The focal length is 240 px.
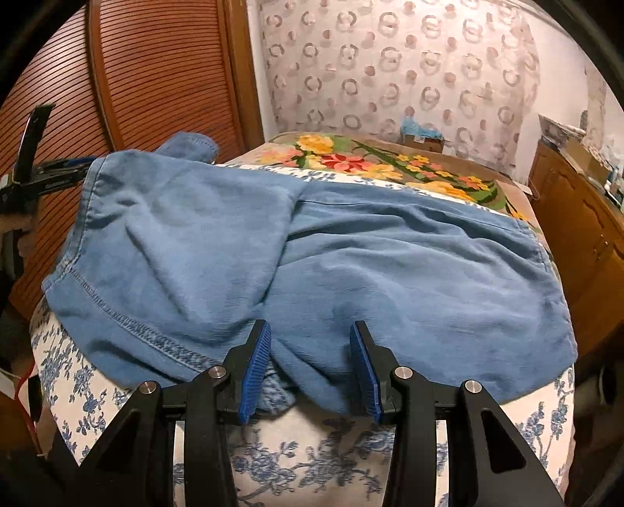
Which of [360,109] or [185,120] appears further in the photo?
[360,109]

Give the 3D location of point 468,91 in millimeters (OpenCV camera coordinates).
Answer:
(1108, -1237, 1075)

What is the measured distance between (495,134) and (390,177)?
3.966ft

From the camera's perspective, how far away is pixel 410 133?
55.00 inches

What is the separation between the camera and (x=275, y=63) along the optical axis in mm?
1485

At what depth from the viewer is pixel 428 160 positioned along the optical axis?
103.0cm

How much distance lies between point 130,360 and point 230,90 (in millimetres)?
1293

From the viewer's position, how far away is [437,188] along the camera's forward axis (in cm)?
84.1

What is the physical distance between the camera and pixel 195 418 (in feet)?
0.182

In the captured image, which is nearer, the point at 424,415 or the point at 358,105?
the point at 424,415

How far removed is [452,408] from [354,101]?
6.554 ft

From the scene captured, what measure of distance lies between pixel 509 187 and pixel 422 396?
1.364 m

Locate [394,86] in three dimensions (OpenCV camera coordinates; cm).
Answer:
(61.9, -132.4, 131.5)

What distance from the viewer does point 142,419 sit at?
0.170ft

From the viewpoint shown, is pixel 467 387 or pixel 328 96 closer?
pixel 467 387

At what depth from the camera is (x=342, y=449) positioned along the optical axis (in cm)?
11.8

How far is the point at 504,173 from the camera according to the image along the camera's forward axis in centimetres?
130.6

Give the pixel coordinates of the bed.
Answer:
(83, 396)
